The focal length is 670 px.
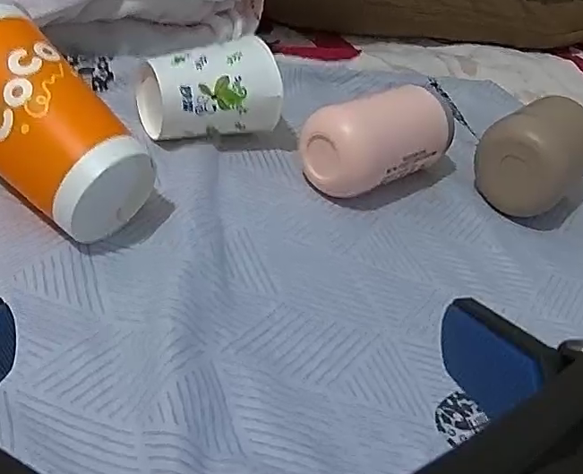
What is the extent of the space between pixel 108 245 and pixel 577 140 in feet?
1.132

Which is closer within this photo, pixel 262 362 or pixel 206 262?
pixel 262 362

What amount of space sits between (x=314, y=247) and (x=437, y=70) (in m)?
0.387

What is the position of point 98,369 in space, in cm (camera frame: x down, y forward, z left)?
(5.9, 27.8, 8.2)

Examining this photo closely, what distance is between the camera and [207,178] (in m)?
0.403

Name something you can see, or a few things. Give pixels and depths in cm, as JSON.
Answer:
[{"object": "grey-blue cloth", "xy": [213, 295], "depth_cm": 33.1}, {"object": "taupe cup", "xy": [534, 155], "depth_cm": 44.1}, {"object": "pink cup", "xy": [370, 143], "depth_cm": 40.7}]

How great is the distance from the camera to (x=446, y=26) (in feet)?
2.458

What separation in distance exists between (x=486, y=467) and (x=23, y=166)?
0.294m

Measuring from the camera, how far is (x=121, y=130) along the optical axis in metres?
0.321

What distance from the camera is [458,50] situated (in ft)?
2.531

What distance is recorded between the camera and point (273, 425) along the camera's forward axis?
0.930 feet

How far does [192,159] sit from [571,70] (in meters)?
0.653

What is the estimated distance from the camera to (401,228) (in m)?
0.426

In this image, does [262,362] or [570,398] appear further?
[262,362]

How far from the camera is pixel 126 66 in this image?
46.6 cm

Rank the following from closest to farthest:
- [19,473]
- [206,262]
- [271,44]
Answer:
[19,473] → [206,262] → [271,44]

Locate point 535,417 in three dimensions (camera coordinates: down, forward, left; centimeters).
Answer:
(2.4, 8.0, -3.1)

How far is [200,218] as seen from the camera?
0.369 m
